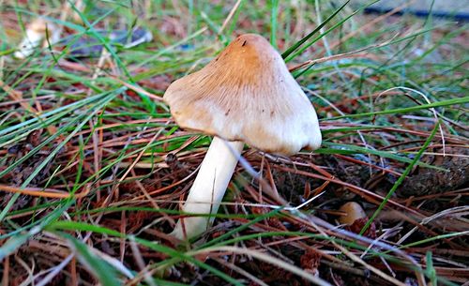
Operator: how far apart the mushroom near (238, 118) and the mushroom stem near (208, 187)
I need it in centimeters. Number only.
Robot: 3.3
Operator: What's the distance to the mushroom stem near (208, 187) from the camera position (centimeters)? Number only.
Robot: 19.5
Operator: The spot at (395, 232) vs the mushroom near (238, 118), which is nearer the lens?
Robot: mushroom near (238, 118)
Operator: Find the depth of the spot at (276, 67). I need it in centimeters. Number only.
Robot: 18.2
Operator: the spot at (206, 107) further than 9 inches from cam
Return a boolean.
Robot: false
